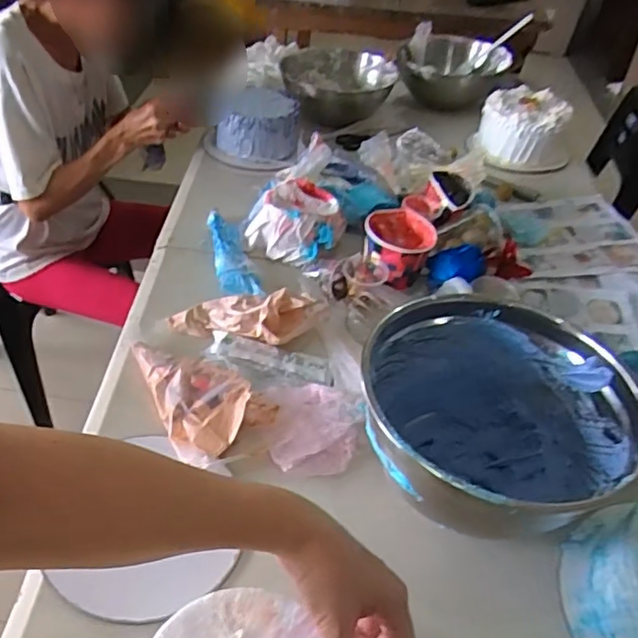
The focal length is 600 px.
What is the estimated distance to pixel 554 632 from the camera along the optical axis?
0.514 metres

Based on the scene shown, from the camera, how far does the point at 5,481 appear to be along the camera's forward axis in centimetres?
28.9

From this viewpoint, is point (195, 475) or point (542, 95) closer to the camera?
point (195, 475)

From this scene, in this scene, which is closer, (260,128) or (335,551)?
(335,551)

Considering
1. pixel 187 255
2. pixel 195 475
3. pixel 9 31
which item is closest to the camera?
pixel 195 475

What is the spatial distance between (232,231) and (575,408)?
0.521m

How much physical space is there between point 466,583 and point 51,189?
90.3cm

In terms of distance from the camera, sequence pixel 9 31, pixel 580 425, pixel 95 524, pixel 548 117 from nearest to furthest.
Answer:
pixel 95 524, pixel 580 425, pixel 9 31, pixel 548 117

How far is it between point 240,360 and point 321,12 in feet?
3.644

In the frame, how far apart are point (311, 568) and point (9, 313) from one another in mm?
1119

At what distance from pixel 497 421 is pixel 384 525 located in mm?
185

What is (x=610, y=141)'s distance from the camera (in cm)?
193.2

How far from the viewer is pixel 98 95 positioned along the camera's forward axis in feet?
3.888

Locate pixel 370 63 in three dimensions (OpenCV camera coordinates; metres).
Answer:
(0.098, -0.508, 1.255)

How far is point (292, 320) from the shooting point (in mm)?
750

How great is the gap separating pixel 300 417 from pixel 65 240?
2.675ft

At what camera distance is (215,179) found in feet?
3.471

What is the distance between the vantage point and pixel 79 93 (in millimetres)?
1061

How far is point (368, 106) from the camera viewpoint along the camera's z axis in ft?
3.987

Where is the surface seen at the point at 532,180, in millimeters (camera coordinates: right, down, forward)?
(389, -252, 1167)

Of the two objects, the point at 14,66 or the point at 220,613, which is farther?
the point at 14,66

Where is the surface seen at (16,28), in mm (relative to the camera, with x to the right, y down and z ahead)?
(-500, -477, 979)

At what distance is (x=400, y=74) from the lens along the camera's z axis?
1.291 meters
